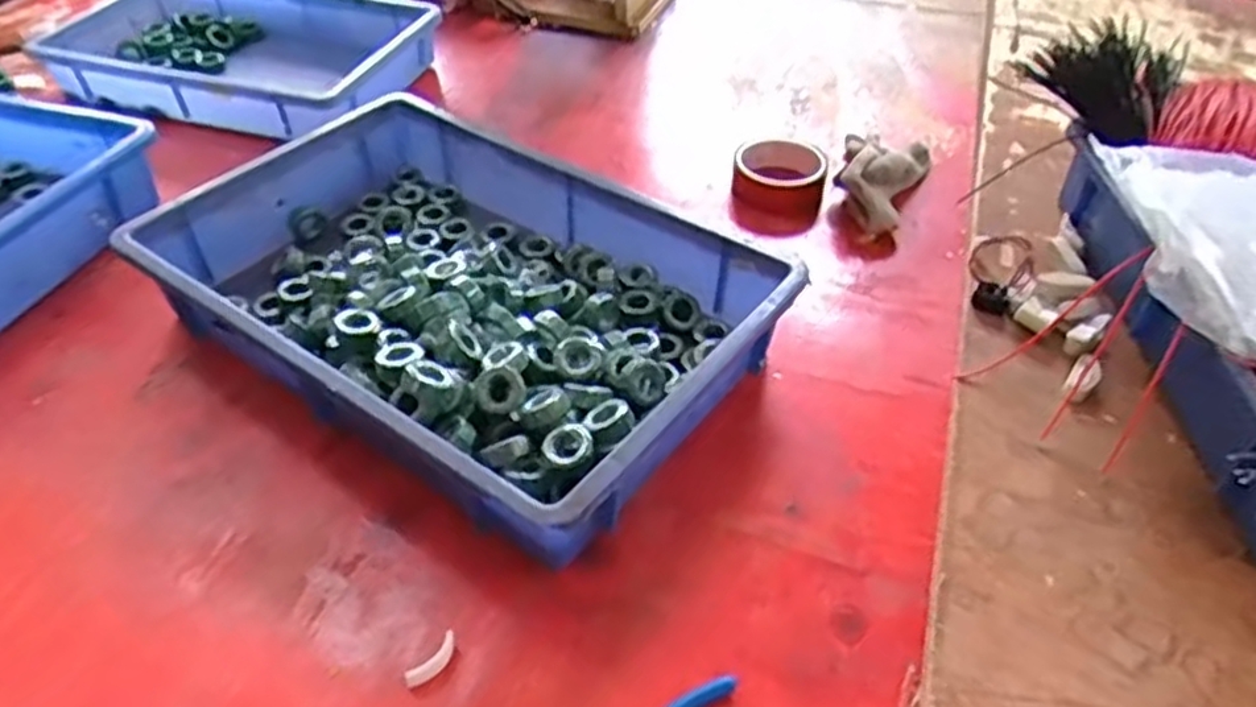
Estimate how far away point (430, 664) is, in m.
0.479
